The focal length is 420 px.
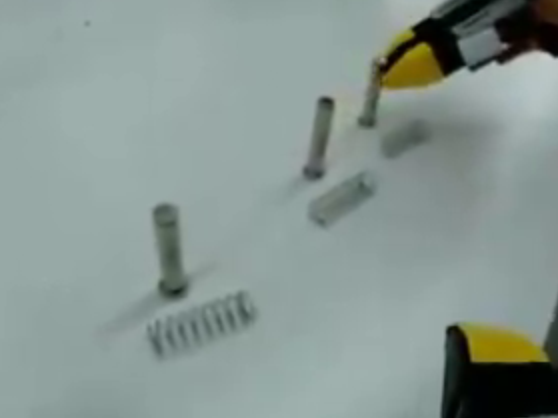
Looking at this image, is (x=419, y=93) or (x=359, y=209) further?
(x=419, y=93)

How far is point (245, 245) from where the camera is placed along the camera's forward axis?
248 millimetres

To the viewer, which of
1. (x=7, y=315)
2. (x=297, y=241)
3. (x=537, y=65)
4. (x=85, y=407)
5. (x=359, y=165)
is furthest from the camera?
(x=537, y=65)

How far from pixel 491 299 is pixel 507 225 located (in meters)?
0.070

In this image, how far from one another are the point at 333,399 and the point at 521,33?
0.889 ft

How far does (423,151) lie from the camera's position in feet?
1.080

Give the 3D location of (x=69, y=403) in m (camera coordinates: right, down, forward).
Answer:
(-0.091, 0.094, 0.165)

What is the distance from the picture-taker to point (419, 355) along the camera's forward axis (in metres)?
0.202

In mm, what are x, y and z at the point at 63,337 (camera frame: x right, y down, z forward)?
(-105, 69, 188)

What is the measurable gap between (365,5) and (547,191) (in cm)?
44.4

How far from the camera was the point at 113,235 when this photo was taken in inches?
9.52

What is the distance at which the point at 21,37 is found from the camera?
45.8 centimetres

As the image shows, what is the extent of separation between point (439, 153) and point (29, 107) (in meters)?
0.365

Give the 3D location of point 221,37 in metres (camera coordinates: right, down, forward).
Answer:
(-0.067, -0.204, 0.473)

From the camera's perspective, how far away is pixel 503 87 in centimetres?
43.1

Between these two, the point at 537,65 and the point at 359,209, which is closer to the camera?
the point at 359,209

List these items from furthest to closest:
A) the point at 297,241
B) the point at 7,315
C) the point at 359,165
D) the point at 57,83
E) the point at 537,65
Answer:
1. the point at 537,65
2. the point at 57,83
3. the point at 359,165
4. the point at 297,241
5. the point at 7,315

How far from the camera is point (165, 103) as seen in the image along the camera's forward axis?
1.158ft

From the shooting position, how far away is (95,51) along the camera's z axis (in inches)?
16.89

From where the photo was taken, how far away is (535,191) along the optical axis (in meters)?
0.300

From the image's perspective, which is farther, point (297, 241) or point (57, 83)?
point (57, 83)

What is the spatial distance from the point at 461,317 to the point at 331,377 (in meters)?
0.083

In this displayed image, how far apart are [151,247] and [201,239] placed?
0.030m
